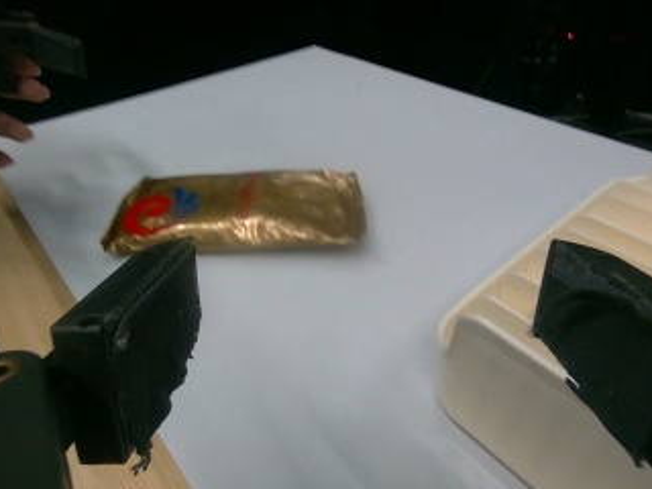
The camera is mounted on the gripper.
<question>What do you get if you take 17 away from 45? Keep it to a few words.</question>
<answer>It's 28</answer>
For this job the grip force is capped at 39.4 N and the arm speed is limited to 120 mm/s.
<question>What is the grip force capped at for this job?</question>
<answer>The grip force is capped at 39.4 N.</answer>
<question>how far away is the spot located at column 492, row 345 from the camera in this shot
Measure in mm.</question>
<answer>168</answer>
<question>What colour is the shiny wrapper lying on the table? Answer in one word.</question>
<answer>Gold</answer>
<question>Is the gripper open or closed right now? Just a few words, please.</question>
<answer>Open, jaws apart</answer>
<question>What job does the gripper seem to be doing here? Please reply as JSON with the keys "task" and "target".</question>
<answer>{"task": "apparently getting ready to pick something up", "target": "shiny wrapped packet"}</answer>
